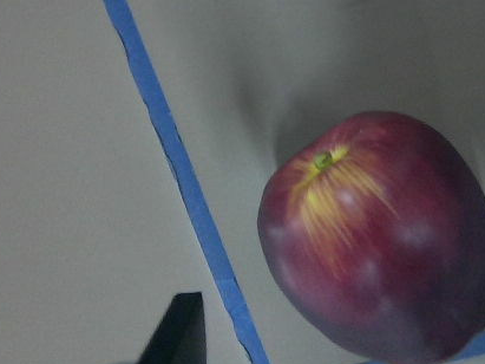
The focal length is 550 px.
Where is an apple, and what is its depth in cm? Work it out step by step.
Pixel: (384, 236)
Endpoints: (309, 145), (466, 343)
Apparent size = √((466 - 309)² + (343 - 145)²) = 253 px
True size ≈ 8.2 cm
Distance from the camera = focal length · true size / apparent size = 550 · 8.2 / 253 = 17.8 cm
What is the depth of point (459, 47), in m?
0.213
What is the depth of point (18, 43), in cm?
22.9
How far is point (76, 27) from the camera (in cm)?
22.6
